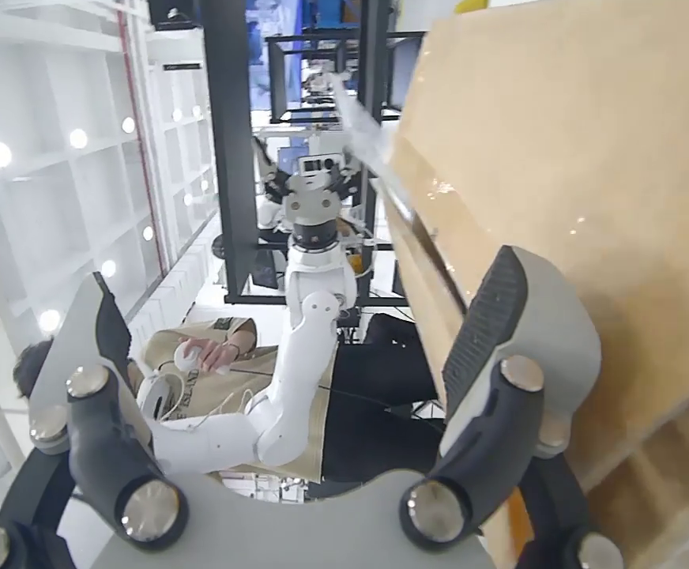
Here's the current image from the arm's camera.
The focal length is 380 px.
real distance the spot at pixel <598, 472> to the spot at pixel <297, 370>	0.479 metres
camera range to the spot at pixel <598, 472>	0.098 metres
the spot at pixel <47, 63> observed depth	3.305 metres
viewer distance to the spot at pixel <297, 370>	0.552 metres
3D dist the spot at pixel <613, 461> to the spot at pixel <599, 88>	0.101 metres
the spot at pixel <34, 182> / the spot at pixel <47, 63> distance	1.262 metres
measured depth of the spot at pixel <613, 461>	0.097 metres
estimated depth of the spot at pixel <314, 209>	0.473 metres
